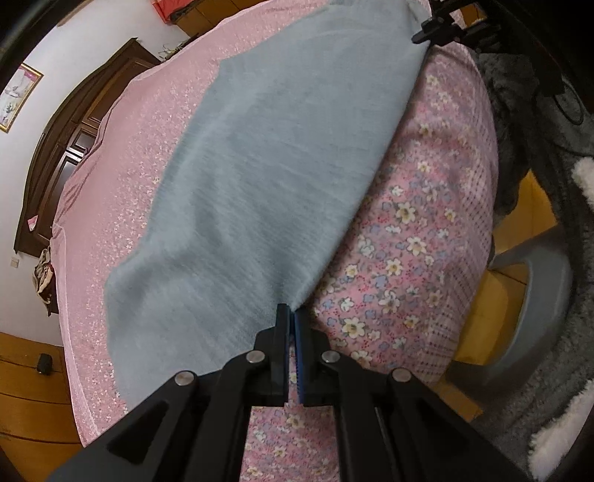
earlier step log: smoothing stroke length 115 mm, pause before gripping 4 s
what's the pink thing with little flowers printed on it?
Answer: a floral cloth cover
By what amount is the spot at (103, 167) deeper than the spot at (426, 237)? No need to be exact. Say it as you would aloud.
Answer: four hundred eight millimetres
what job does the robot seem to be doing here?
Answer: it seems to be folding or straightening a piece of grey fabric.
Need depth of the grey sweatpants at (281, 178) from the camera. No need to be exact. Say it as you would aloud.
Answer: one hundred thirty-eight millimetres
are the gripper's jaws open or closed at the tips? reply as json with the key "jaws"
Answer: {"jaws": "closed"}
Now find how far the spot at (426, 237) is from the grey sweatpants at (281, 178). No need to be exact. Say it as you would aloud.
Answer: ninety-one millimetres
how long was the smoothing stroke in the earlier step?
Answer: the smoothing stroke was 115 mm long.
